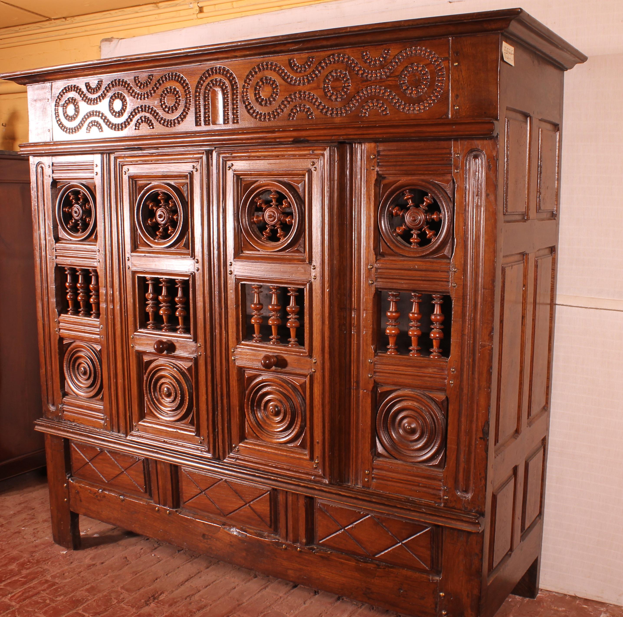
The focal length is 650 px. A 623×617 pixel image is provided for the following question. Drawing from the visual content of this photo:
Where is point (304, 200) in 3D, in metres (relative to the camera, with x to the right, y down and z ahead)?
(-0.03, -0.44, 2.63)

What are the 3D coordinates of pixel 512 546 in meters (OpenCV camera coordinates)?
(0.88, 1.04, 2.85)

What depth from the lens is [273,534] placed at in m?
2.96

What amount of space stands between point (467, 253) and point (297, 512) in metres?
1.36

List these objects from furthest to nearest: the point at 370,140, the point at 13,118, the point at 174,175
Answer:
1. the point at 13,118
2. the point at 174,175
3. the point at 370,140

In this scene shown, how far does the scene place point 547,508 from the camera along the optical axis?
3201 mm

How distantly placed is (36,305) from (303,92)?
246 centimetres

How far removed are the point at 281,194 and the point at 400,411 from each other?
111 cm

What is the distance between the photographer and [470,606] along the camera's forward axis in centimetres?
253

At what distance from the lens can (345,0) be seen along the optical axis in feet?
11.1

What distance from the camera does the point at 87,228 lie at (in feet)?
10.9

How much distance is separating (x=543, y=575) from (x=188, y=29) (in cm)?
353

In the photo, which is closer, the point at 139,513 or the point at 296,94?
the point at 296,94

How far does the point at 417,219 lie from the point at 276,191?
0.62 meters

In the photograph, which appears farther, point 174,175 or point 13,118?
point 13,118

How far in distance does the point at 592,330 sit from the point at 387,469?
3.93 feet

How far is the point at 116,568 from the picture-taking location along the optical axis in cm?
332

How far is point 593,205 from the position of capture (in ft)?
9.71

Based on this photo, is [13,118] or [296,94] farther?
[13,118]

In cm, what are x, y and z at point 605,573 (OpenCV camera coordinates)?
(140, 127, 311)

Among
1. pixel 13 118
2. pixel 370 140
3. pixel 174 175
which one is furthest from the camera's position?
pixel 13 118

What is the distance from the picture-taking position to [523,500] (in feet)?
9.60

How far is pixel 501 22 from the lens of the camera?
2.16 metres
